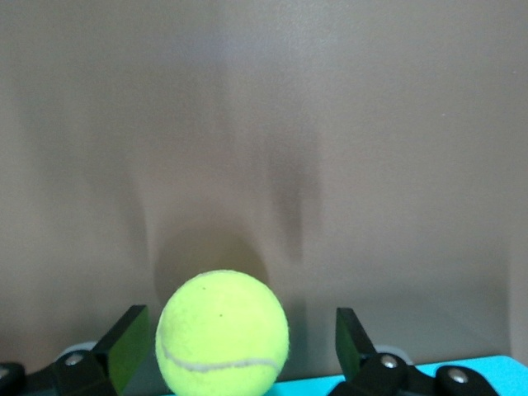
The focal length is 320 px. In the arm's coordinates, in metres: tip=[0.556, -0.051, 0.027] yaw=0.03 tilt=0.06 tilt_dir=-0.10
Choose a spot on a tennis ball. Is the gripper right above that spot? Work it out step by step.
Tennis ball: at (222, 333)
Spot straight below the gripper: (245, 315)
Gap right in the image ≈ -0.010 m
Gap up in the image ≈ 0.002 m
Image right, in the arm's axes = (cos(yaw), sin(yaw)) = (cos(0.03), sin(0.03)) = (1.000, 0.030)
Image up, in the arm's axes = (-sin(yaw), cos(yaw)) = (-0.030, 1.000)
Move = gap right × image right + gap up × image up = -0.010 × (1.000, 0.030) + 0.002 × (-0.030, 1.000) = (-0.010, 0.002) m
Target = tip + move = (0.556, -0.051) + (-0.010, 0.002) = (0.546, -0.049) m
Distance to move = √((-0.010)² + 0.002²) = 0.010 m
Lined up (within 0.02 m)? 0.010 < 0.02, so yes
